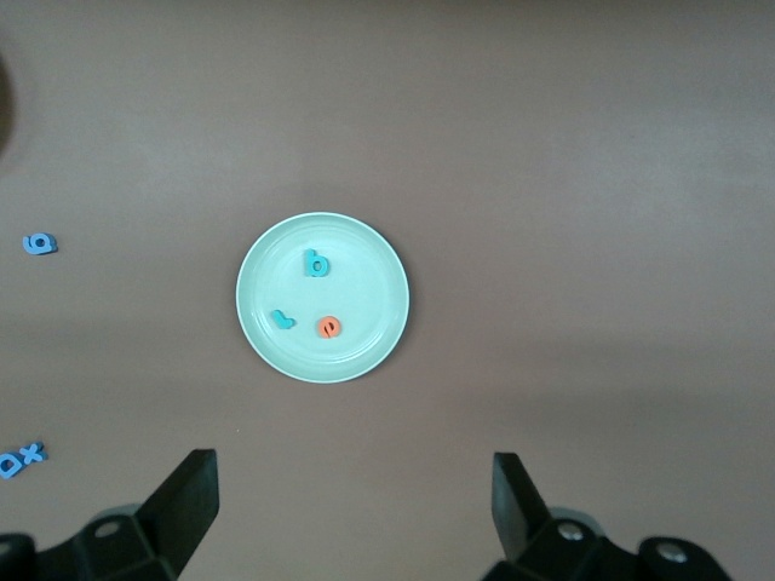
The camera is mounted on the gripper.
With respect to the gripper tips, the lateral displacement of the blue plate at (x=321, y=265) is 2.6 inches left.
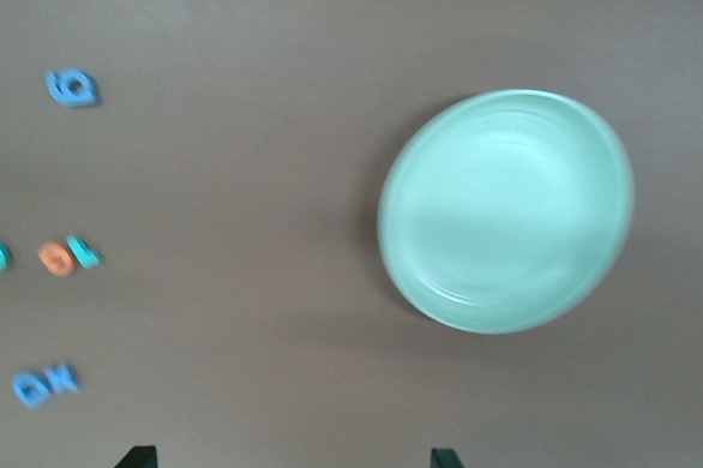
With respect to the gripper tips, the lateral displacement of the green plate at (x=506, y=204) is 6.4 inches right.
